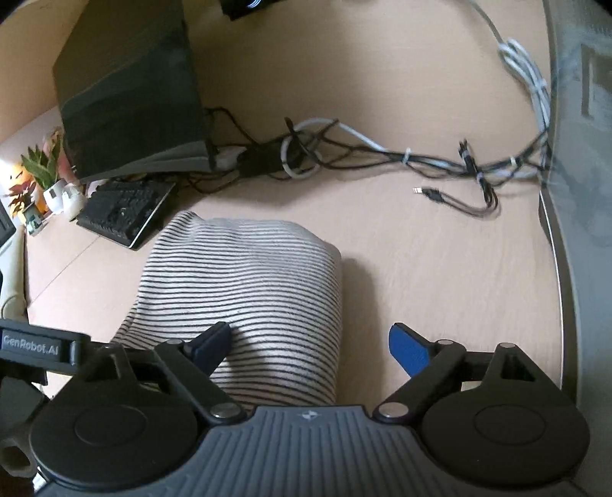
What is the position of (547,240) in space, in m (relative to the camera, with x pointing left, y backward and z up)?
(-0.237, -0.216, 0.023)

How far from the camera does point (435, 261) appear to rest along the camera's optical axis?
0.804 ft

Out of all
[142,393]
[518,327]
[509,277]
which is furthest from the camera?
[509,277]

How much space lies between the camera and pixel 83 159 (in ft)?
1.742

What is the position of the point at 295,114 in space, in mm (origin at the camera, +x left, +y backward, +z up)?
(25, -423, 241)

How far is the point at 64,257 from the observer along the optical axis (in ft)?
1.644

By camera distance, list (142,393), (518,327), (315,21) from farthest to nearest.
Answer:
(315,21) → (518,327) → (142,393)

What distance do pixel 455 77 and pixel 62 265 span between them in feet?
2.621

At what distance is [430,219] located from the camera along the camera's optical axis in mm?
285

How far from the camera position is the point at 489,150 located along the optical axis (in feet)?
0.979

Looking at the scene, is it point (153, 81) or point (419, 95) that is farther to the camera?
point (419, 95)

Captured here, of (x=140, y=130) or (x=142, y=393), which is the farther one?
(x=140, y=130)

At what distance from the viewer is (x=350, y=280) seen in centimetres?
25.5

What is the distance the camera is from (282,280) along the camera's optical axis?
0.167 meters

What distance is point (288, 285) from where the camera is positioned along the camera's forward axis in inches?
6.45

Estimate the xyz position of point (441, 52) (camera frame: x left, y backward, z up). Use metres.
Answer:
(-0.156, -0.249, 0.250)

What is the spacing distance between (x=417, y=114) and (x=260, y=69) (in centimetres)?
26.2

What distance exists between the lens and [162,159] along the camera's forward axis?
32.3 centimetres

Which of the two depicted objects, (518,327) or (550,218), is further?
(550,218)

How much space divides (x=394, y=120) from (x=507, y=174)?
167 millimetres

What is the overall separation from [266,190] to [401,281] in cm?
25.2

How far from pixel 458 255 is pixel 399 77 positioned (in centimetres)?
24.0

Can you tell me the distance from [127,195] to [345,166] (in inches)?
15.93
